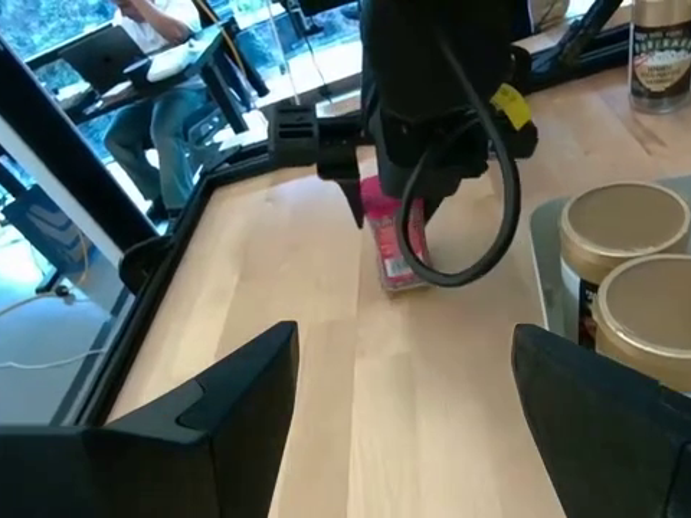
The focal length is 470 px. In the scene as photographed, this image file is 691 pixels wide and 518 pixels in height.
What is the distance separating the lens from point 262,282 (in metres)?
0.487

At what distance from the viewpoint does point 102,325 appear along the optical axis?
2.176 meters

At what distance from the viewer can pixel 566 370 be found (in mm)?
80

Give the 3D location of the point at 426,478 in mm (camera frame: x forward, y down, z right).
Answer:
(284, 135, 50)

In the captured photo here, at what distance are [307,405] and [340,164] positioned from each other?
18.2cm

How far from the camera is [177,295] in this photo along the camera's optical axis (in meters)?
0.528

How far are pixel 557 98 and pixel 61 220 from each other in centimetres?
270.3

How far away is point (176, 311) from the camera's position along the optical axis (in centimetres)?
50.6

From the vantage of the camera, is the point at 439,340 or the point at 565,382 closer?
the point at 565,382

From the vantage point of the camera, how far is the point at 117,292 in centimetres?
235.9

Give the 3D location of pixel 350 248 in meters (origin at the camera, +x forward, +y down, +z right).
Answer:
(0.478, -0.011, 0.005)

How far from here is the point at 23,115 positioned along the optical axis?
110.8cm

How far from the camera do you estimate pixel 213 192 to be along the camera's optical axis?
695mm

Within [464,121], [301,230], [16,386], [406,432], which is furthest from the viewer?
[16,386]

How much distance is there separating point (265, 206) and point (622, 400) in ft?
1.851

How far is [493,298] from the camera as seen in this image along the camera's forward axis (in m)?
0.366

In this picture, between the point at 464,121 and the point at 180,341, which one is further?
the point at 180,341

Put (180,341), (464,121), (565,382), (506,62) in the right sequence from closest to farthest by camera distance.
1. (565,382)
2. (506,62)
3. (464,121)
4. (180,341)

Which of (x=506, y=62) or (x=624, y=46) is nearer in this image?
(x=506, y=62)

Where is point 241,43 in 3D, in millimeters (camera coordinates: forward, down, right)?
(2370, -1091, -529)

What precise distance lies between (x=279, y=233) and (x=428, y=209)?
0.776 ft

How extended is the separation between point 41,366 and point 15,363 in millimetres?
198

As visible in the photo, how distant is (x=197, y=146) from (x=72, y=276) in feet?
3.412
